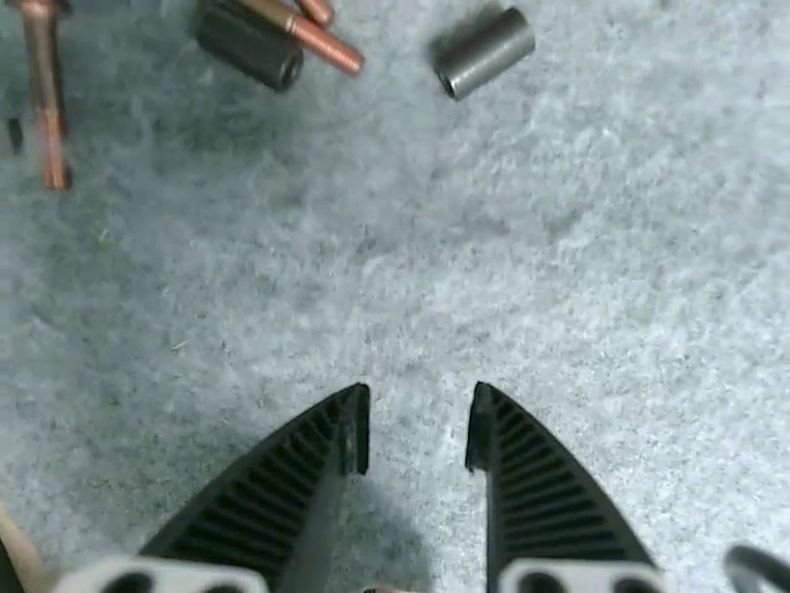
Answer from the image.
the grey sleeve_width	1.7 centimetres.
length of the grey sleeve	3.6 centimetres.
